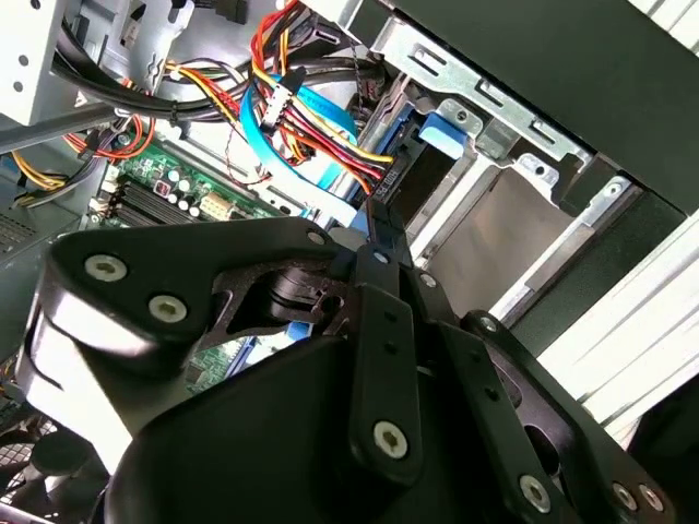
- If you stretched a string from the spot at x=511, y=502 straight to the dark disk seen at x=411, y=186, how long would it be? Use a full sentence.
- As the crow flies, the spot at x=511, y=502 to the dark disk seen at x=411, y=186 is 12.3 centimetres.
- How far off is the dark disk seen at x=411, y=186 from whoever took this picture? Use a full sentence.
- In this image, the depth of the dark disk seen at x=411, y=186 is roughly 16.9 centimetres.
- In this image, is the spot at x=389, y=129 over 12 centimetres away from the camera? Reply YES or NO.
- YES.
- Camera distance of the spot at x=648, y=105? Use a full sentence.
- The distance from the camera to the spot at x=648, y=105 is 13.2 centimetres.
